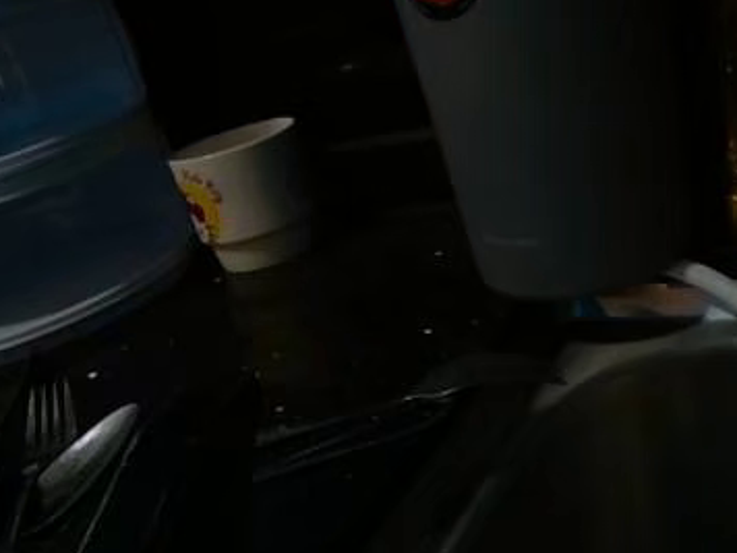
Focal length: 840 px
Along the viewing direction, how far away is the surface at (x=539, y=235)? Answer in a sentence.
It's 35.6 cm away.
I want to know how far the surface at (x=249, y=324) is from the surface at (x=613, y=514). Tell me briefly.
21.7 cm
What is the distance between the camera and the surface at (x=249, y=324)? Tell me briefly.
46.1 cm or so.
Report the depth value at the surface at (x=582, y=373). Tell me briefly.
Roughly 36.0 cm from the viewpoint.
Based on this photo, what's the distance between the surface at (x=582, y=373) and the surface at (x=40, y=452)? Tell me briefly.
Straight line: 23.9 cm.
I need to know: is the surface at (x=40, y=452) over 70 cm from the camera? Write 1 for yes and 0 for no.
0
